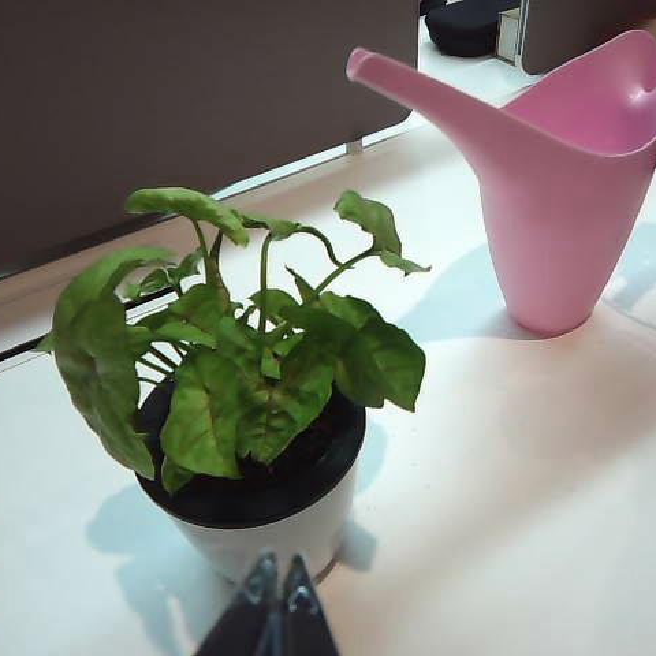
**how far to the can from the fingertips
Answer in cm.**
Around 38.9 centimetres

**What is the projected distance from the fingertips to the pot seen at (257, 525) along the approach direction, in cm?**
Around 15.7 centimetres

**Exercise: find the lateral displacement from the fingertips to the pot. Answer in cm.**
Left 3.5 centimetres

